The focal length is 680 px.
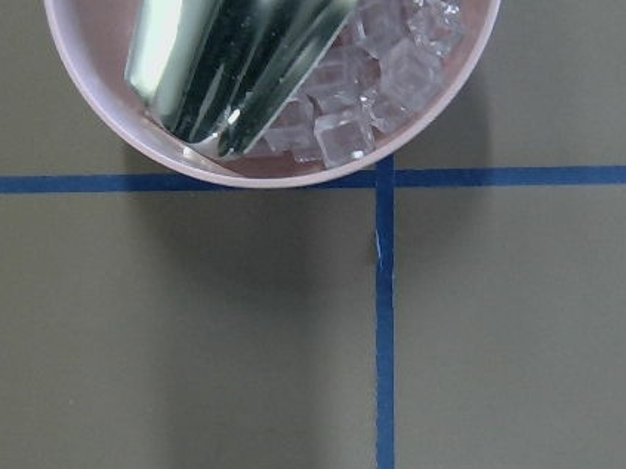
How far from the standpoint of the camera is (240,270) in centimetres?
38.6

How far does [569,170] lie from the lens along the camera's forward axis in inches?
14.47

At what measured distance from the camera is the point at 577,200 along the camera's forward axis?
0.37 metres

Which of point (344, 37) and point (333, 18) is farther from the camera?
point (344, 37)

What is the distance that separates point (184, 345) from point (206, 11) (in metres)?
0.18

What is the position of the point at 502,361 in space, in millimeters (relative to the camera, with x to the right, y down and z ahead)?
(103, 69, 363)

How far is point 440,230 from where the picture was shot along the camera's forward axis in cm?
37.3

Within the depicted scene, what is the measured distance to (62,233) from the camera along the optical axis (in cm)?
40.1

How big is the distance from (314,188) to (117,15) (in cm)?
13.2

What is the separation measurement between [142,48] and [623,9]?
10.00 inches

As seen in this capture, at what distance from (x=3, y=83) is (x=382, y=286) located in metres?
0.25

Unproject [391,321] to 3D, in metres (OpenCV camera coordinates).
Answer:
(0.043, 0.048, 0.373)

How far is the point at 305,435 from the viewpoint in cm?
37.4

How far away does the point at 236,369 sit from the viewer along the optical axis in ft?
1.25

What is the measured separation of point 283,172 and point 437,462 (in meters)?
0.18

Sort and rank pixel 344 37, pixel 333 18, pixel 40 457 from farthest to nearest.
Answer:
pixel 40 457, pixel 344 37, pixel 333 18

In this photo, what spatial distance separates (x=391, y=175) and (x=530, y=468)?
0.18 m

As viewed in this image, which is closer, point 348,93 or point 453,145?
point 348,93

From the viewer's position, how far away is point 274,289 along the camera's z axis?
38.3cm

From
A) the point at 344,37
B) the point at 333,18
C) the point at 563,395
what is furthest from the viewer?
the point at 563,395

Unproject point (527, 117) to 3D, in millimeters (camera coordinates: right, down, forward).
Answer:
(117, -64, 373)

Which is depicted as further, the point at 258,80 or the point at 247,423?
the point at 247,423

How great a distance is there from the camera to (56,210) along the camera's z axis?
40.3 centimetres
